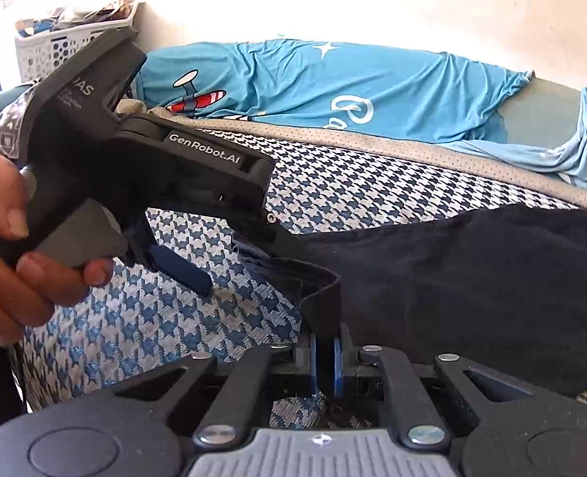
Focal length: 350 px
Order pixel (161,69) and pixel (316,159) by distance to the camera: which is closest?

pixel (316,159)

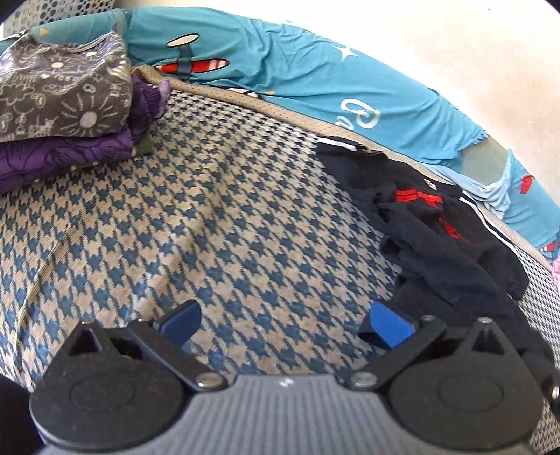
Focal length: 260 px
Order pixel (336,219) and pixel (445,259) by distance to the camera: which is closest?

pixel (445,259)

